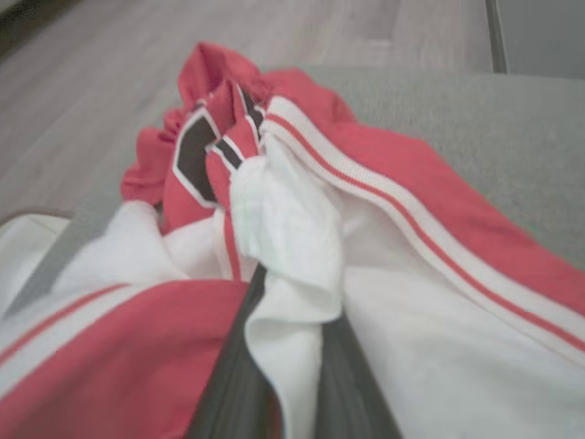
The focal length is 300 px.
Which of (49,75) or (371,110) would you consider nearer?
(371,110)

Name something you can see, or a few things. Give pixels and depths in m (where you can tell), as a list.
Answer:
- wooden floor [83,92]: 0.981 m
- garment [448,243]

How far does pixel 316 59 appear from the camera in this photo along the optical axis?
3.035 feet

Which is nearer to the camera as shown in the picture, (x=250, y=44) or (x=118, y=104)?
(x=118, y=104)

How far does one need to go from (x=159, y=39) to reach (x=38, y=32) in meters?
0.69

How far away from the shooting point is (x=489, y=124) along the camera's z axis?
184 millimetres

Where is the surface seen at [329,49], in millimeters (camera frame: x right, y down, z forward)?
(119, -541, 962)

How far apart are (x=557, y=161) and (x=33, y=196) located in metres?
1.00

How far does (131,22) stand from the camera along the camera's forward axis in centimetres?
124.0

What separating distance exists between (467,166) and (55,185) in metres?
0.92

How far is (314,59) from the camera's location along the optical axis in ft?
3.04

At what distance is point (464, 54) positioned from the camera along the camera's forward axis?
34.89 inches

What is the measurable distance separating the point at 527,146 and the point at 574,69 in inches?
14.45

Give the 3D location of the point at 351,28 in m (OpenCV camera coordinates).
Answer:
(0.201, -0.643, 1.021)

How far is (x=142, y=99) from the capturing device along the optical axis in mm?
919

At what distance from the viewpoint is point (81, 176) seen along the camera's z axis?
760mm

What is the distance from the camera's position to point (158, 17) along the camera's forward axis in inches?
48.64

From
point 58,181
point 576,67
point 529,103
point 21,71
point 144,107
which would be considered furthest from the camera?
point 21,71
